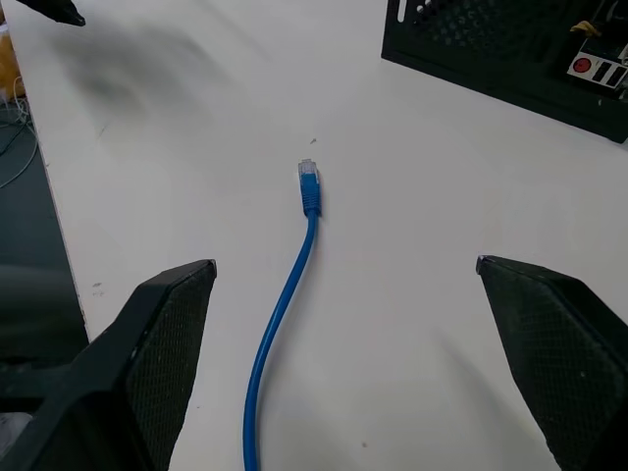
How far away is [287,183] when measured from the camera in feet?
0.776

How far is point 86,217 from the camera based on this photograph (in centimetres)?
23.3

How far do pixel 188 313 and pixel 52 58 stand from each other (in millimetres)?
377

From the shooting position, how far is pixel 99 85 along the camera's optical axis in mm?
314

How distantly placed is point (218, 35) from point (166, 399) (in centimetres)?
36.2

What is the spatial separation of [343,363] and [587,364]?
113mm

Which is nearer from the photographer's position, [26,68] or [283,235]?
[283,235]

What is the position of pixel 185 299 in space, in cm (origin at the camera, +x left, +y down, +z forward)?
(2.6, 1.3, 8.1)

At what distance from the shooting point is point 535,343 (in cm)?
7.8

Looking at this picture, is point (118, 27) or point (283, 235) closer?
point (283, 235)

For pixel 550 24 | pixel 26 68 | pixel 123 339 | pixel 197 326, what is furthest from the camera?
pixel 26 68

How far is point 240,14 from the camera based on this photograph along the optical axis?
37.9 centimetres

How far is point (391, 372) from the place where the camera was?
0.162 metres

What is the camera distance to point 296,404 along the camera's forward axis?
157 mm

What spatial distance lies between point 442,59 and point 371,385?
24.4cm

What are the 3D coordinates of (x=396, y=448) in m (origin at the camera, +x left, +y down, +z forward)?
(-0.033, 0.080, 0.145)

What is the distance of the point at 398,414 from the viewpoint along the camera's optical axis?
15.2 centimetres

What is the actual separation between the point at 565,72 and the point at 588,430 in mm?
256

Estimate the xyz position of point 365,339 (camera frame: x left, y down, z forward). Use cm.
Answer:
(-2.5, 4.6, 17.2)

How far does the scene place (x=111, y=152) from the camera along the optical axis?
10.48 inches

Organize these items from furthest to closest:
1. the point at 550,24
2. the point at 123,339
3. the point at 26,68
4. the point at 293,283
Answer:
the point at 26,68
the point at 550,24
the point at 293,283
the point at 123,339

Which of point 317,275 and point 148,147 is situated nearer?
point 317,275

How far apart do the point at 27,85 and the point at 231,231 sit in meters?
0.251
